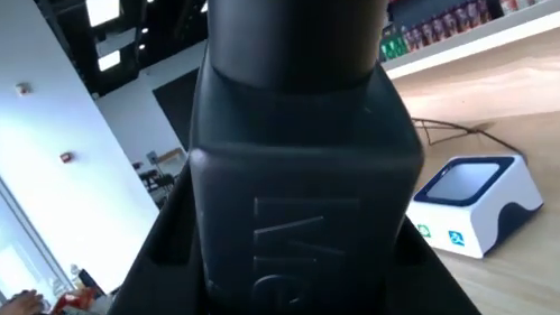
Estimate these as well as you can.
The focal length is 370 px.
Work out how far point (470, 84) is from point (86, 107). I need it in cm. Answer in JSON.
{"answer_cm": 291.6}
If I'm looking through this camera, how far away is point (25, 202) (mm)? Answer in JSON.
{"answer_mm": 2675}
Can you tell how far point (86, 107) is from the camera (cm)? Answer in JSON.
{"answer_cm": 288.1}
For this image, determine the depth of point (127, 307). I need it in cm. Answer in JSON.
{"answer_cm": 6.6}
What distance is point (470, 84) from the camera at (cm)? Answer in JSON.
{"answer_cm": 74.8}
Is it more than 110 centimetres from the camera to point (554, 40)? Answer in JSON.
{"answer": false}
